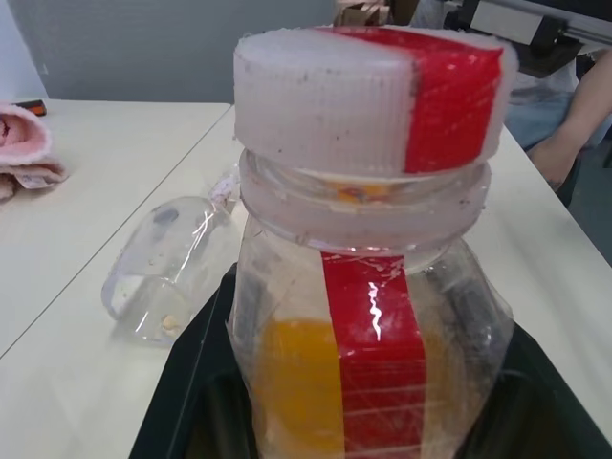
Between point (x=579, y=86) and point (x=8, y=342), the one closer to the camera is point (x=8, y=342).
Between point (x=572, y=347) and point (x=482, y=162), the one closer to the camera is point (x=482, y=162).
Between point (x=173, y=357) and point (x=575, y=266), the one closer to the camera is point (x=173, y=357).
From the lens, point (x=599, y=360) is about 21.9 centimetres away.
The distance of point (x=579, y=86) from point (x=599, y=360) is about 87.6 centimetres.
